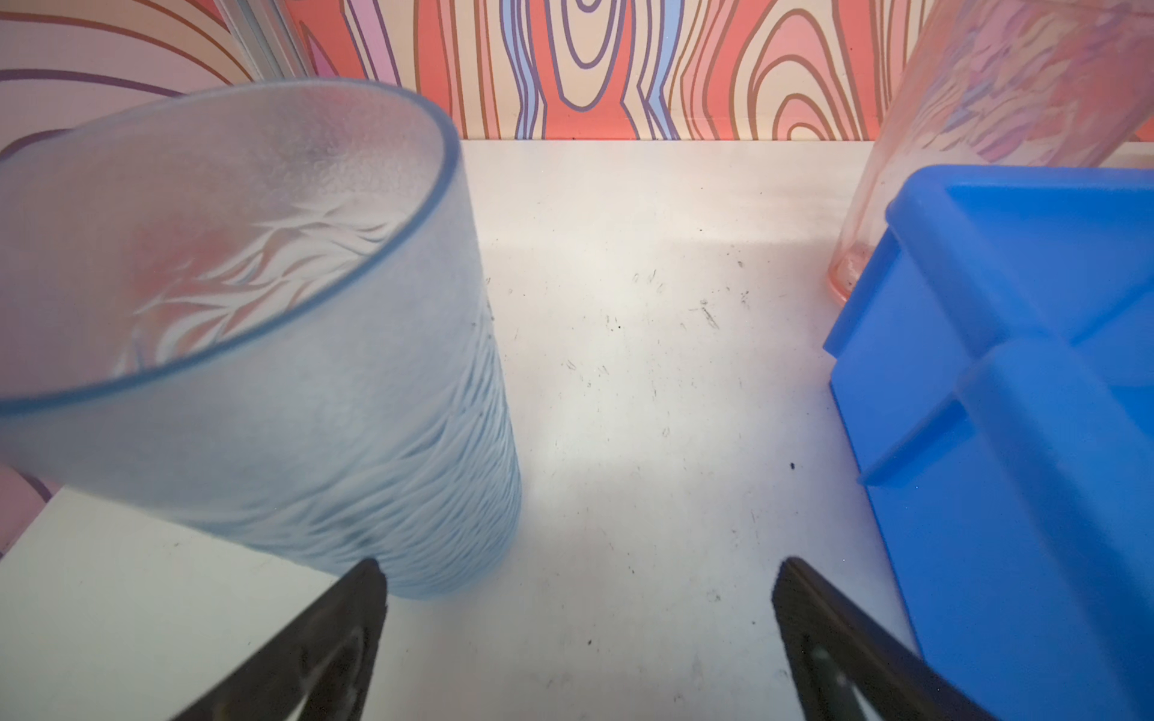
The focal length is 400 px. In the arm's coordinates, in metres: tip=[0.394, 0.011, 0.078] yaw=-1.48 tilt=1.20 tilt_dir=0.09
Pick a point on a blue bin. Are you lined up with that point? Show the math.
Blue bin: at (992, 341)
Going straight down, the gripper lands at: (578, 641)
Gap right in the image ~ 0.106 m
Gap up in the image ~ 0.044 m
Image right, in the arm's axes = (cos(yaw), sin(yaw)) = (cos(-1.48), sin(-1.48)) = (0.091, -0.996)
Image up, in the arm's axes = (-sin(yaw), cos(yaw)) = (0.996, 0.091)
Move = gap right * image right + gap up * image up = 0.106 * (0.091, -0.996) + 0.044 * (0.996, 0.091) = (0.053, -0.102) m
Goal = tip + move = (0.394, 0.011) + (0.053, -0.102) = (0.447, -0.091) m
Length of the move = sqrt(0.053**2 + (-0.102)**2) = 0.115 m
Lined up (within 0.02 m)? 0.115 >= 0.02, so no
